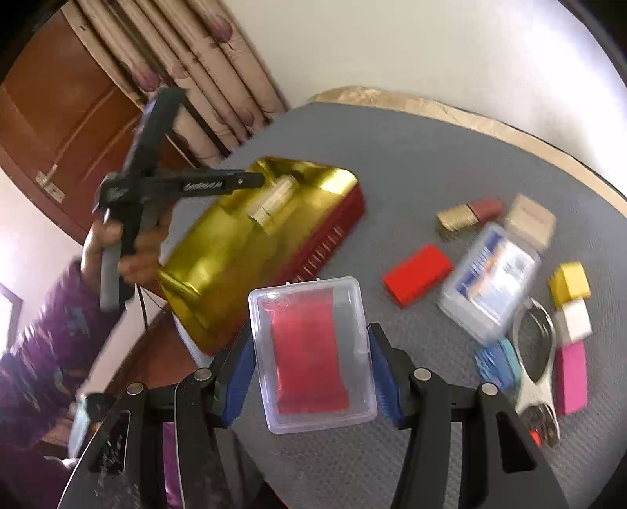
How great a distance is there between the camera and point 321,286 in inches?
4.37

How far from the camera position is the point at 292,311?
107 mm

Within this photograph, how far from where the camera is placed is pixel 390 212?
25.3cm

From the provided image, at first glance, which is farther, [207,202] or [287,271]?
[207,202]

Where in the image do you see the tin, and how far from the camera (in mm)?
(251, 250), 298 mm

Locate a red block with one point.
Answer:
[417, 273]

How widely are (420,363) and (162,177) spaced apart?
0.830 feet

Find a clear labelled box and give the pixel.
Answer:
(490,285)

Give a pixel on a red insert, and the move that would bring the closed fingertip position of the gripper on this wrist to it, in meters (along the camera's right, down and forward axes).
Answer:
(310, 349), offset (-0.002, -0.001, -0.027)

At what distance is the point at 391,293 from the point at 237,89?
0.824 m

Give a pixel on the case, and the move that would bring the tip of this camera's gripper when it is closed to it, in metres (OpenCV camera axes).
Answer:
(272, 203), offset (-0.054, -0.123, 0.184)

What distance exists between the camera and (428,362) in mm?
163

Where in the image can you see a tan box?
(529, 215)

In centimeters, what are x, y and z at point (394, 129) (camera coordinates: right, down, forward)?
(12.9, -21.8, 31.9)

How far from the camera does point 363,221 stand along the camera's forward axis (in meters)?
0.260

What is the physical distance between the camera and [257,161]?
32.0 centimetres

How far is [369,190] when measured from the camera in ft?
0.923

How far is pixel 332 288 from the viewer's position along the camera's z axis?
11.1 cm

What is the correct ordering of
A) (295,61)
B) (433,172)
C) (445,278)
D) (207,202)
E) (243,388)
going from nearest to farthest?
(243,388) < (445,278) < (433,172) < (207,202) < (295,61)

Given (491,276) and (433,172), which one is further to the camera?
(433,172)

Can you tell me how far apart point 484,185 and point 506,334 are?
0.168m

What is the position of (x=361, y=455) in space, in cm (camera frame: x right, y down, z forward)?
(3.9, 14.7, 14.3)

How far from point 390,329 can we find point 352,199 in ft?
0.434
